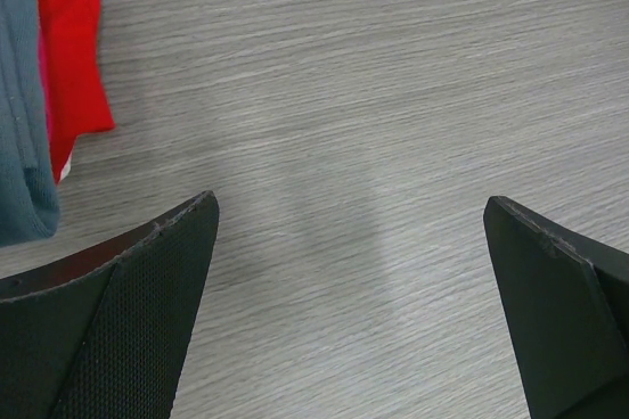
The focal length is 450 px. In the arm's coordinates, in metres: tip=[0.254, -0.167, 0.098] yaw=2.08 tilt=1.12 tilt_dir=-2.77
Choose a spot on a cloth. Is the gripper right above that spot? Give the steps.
Cloth: pixel (29, 198)
Going straight down, the gripper lands at: (309, 223)
Error right in the image ≈ -0.096 m
Error up in the image ≈ 0.001 m
Image right, in the arm's axes = (cos(yaw), sin(yaw)) = (cos(2.08), sin(2.08)) = (-0.487, 0.873)
Image up, in the arm's axes = (-sin(yaw), cos(yaw)) = (-0.873, -0.487)
Move = error right × image right + error up × image up = -0.096 × (-0.487, 0.873) + 0.001 × (-0.873, -0.487) = (0.046, -0.084) m
Goal = tip + move = (0.254, -0.167) + (0.046, -0.084) = (0.300, -0.251) m
Length of the move = √(0.046² + (-0.084)²) = 0.096 m
Lined up (within 0.02 m)? 0.096 ≥ 0.02, so no
